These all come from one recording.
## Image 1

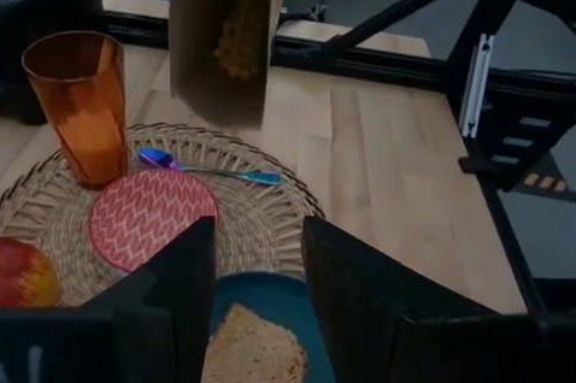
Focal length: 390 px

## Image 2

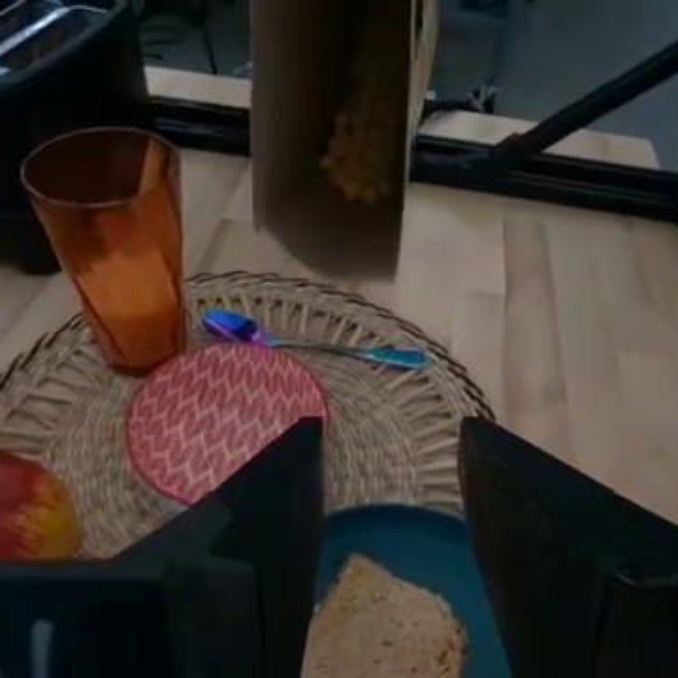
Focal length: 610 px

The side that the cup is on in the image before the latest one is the left.
